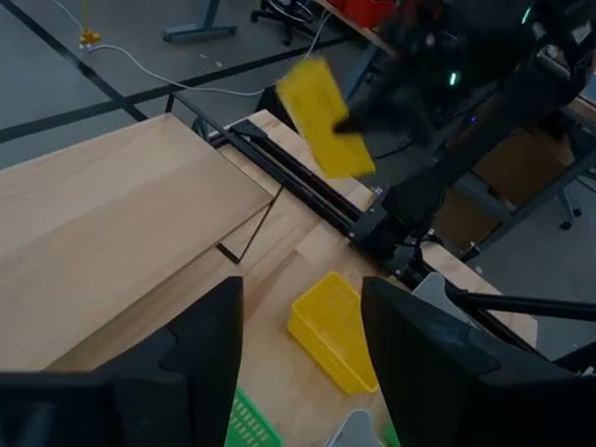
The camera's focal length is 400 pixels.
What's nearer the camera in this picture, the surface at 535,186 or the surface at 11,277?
The surface at 11,277 is closest.
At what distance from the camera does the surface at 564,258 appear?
Around 303 cm.
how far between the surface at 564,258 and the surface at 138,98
Roughly 308 cm.
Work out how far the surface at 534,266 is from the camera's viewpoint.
279 cm from the camera.
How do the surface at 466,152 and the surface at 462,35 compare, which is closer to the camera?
The surface at 462,35, I think.
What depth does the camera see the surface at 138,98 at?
Roughly 211 cm from the viewpoint.
